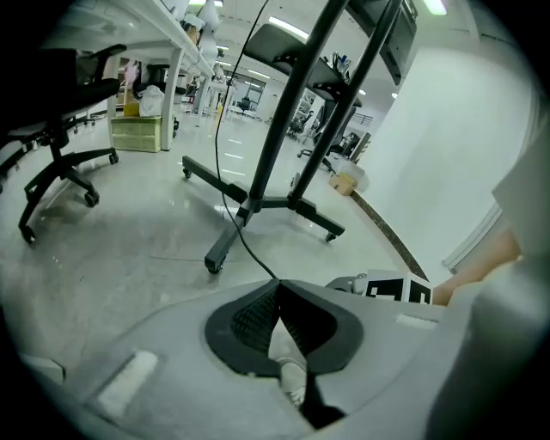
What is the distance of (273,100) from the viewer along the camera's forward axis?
366.8 centimetres

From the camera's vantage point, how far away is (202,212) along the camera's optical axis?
0.47 metres

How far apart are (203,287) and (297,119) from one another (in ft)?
15.77

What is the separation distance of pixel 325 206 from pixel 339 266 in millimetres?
520

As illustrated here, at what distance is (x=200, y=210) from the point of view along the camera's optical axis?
0.47 m

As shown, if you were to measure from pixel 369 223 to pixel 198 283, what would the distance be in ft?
4.53

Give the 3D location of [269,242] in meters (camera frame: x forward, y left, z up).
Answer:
(0.496, 0.027, -0.097)

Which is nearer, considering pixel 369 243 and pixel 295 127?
pixel 369 243

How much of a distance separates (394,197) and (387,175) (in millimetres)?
245

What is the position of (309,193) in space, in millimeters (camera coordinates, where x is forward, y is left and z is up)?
(1010, -268, 194)

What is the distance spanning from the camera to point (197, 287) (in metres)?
0.28

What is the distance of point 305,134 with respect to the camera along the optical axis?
3895 mm

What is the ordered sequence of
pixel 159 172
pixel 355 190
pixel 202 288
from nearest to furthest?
pixel 202 288 < pixel 159 172 < pixel 355 190

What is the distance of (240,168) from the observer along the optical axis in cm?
88.9

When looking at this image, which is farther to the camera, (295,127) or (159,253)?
(295,127)

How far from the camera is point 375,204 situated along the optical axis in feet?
3.88

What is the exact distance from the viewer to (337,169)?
5.209 ft

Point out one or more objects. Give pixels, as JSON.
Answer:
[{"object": "cable", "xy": [232, 218]}]
